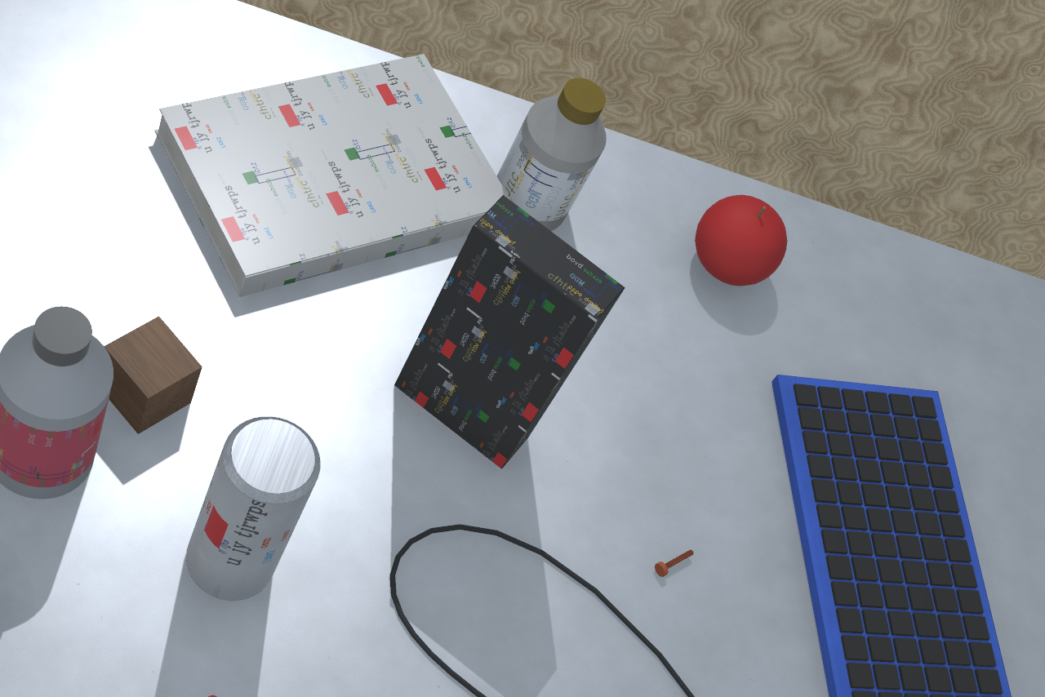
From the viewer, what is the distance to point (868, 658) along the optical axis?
111.8 centimetres

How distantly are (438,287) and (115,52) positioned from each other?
281mm

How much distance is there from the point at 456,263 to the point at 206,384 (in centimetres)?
19.0

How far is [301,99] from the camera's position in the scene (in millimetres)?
1209

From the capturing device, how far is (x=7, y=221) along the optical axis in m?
1.110

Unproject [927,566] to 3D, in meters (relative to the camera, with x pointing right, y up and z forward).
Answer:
(0.274, -0.148, 1.175)

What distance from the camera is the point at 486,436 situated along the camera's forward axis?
3.653 ft

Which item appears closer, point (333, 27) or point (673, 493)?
point (673, 493)

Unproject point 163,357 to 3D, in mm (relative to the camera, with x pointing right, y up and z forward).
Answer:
(-216, -6, 1042)

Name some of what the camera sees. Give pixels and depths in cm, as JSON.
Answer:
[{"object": "block", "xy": [151, 375], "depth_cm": 103.3}, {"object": "bolt", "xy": [664, 567], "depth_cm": 111.6}]

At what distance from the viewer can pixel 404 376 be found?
1.122 metres

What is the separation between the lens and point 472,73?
5.588 feet

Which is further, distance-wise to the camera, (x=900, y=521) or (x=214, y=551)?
(x=900, y=521)

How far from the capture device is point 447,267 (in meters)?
1.202

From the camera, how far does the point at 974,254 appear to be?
1804mm

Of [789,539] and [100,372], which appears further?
[789,539]

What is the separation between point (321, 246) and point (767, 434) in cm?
33.6

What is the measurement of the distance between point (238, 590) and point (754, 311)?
458 mm
